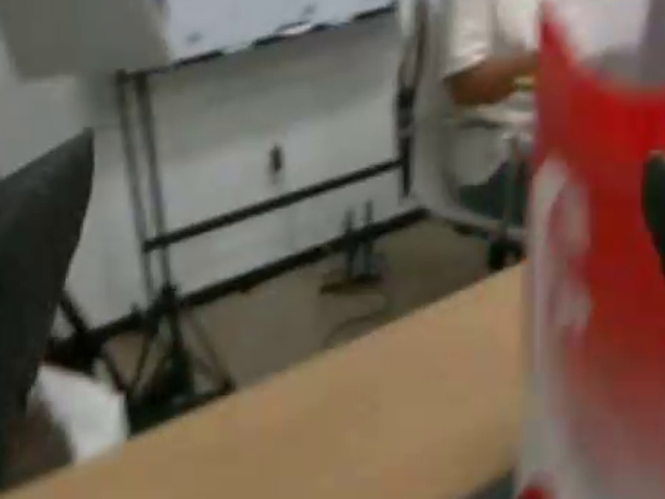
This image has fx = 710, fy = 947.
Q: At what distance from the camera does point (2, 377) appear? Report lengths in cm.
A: about 9.7 cm
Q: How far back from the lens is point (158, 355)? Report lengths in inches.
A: about 102.5 in
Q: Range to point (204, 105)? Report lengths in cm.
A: about 301.8 cm
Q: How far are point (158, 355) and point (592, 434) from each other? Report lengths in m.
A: about 2.392 m
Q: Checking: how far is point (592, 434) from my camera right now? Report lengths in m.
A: about 0.346 m
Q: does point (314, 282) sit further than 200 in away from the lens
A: no
